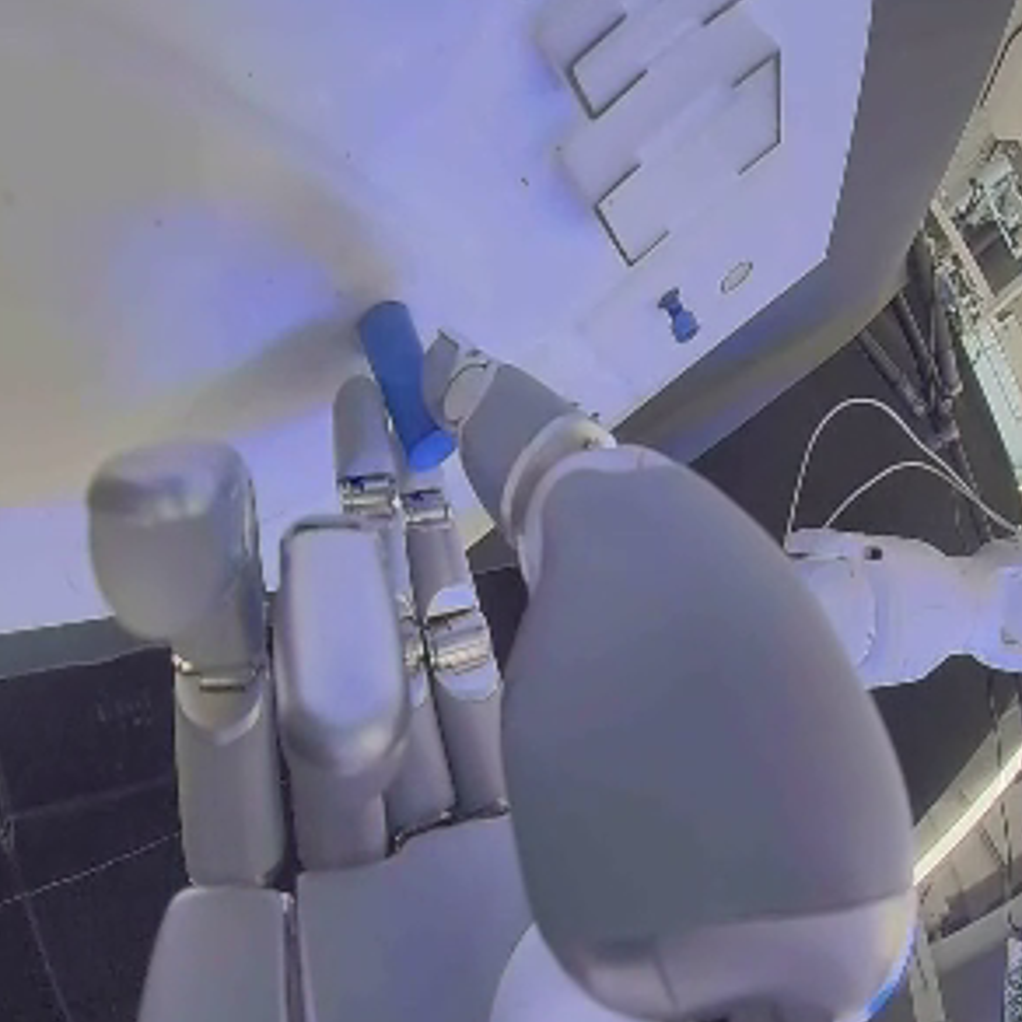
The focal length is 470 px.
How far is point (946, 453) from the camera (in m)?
0.58
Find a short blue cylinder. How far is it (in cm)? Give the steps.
Location: (390, 341)
Edge pixels: (377, 305), (437, 465)
Size in the image = √((437 - 377)² + (465 - 305)²) = 171 px
True size ≈ 4.6 cm
Distance from the camera = focal length · true size / size in the image = 470 · 4.6 / 171 = 12.6 cm
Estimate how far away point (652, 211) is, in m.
0.14
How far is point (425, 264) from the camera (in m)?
0.14
